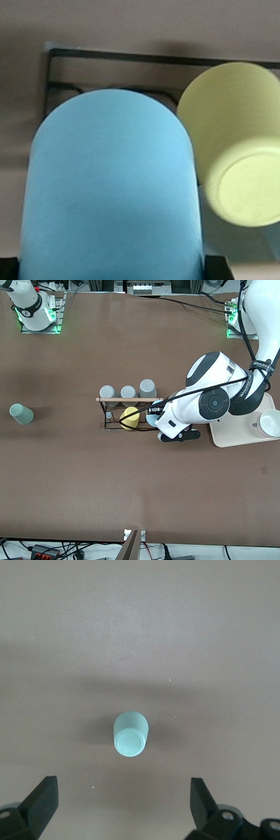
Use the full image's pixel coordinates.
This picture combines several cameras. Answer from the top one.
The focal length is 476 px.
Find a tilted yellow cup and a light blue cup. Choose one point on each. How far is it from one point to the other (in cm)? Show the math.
Tilted yellow cup: at (246, 142), depth ≈ 23.8 cm
Light blue cup: at (106, 217), depth ≈ 14.3 cm
Difference across the image ≈ 6.5 cm
Depth difference = 23.8 − 14.3 = 9.5 cm
Total distance = √(difference across the image² + depth difference²) = √(6.5² + 9.5²) = 11.5 cm
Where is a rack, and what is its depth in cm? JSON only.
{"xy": [114, 55], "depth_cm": 36.8}
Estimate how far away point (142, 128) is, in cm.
17.3
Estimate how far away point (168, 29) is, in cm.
37.3
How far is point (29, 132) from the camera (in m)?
0.383
